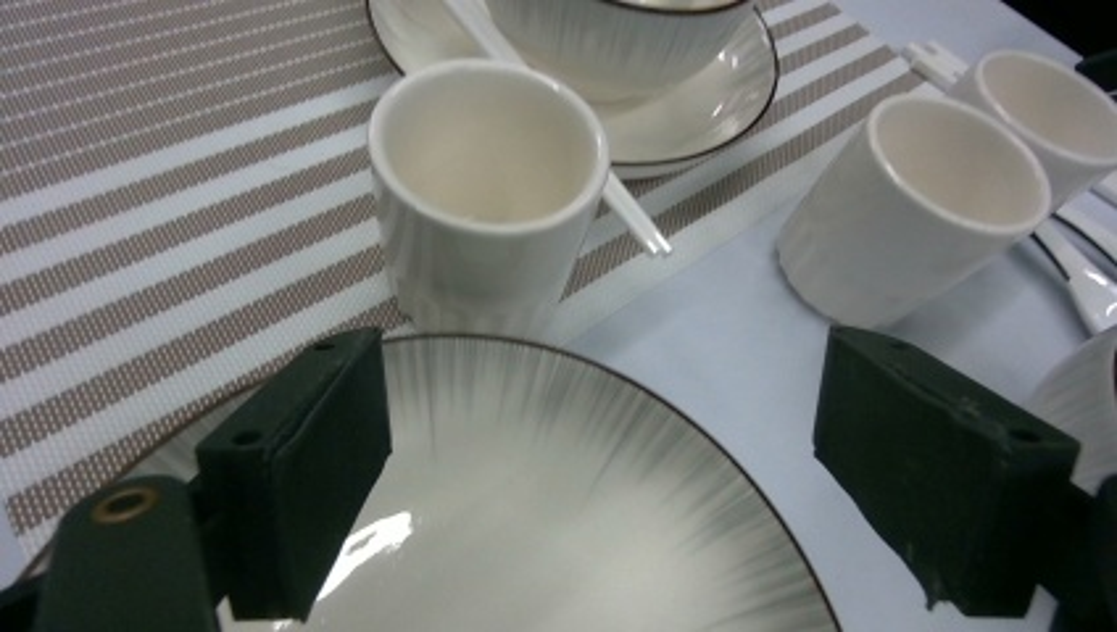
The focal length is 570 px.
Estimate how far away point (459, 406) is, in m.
0.161
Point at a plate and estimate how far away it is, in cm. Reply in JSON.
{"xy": [554, 525], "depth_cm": 16.4}
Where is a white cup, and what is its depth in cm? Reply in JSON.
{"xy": [480, 185], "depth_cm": 19.4}
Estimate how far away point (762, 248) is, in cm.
24.4
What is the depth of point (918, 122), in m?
0.205
